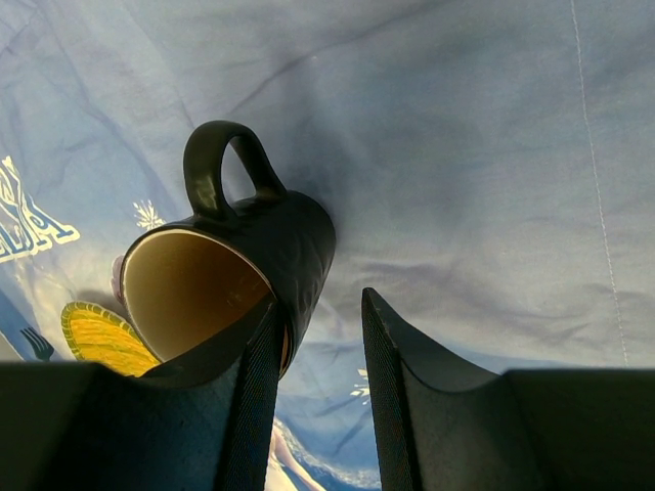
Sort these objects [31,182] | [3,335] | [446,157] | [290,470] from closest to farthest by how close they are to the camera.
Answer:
[446,157], [31,182], [290,470], [3,335]

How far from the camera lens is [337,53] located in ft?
0.485

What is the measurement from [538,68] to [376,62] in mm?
53

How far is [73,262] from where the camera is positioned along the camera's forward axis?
340mm

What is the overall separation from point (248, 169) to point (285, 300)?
6.2 cm

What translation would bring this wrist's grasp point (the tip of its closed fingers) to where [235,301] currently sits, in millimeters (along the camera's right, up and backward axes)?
(-38, -6, -25)

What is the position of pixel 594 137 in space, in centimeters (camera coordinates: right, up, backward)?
(8.2, 3.3, -12.3)

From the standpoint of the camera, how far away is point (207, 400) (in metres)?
0.055

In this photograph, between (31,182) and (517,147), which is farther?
(31,182)

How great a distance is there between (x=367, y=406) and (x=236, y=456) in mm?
185

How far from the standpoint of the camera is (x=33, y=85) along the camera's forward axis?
0.246m

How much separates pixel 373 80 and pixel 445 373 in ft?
0.371

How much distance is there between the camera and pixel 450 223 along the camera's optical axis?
16.0cm

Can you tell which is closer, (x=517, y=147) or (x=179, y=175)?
(x=517, y=147)

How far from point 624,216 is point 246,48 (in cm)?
15.2

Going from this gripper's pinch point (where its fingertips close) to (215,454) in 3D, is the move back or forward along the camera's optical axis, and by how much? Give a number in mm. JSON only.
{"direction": "back", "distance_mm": 86}

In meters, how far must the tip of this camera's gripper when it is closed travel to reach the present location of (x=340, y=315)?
0.067

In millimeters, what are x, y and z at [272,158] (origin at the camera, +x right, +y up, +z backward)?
(-26, 40, -186)

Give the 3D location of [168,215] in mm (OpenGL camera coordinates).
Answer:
(-99, 18, -246)

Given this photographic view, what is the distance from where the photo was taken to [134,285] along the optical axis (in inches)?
5.84

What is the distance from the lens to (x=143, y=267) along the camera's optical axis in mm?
147

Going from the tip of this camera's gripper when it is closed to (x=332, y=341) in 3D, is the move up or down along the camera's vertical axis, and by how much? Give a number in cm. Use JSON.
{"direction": "down", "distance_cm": 3.6}

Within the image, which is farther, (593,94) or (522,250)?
(522,250)

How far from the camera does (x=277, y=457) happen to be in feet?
1.120

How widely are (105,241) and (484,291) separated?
27.1 cm

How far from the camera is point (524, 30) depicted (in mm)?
118

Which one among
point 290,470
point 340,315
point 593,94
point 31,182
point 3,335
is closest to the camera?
point 593,94
